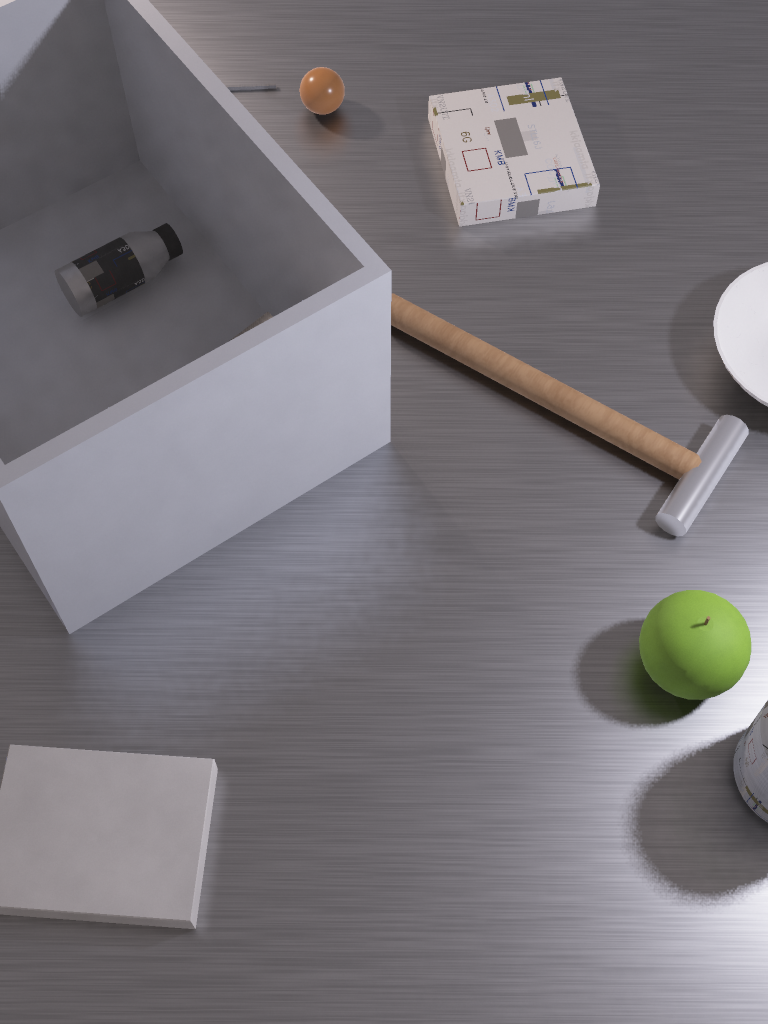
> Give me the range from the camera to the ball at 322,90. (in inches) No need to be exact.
49 inches.
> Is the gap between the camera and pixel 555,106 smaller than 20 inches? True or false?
False.
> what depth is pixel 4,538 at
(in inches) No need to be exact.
41 inches.
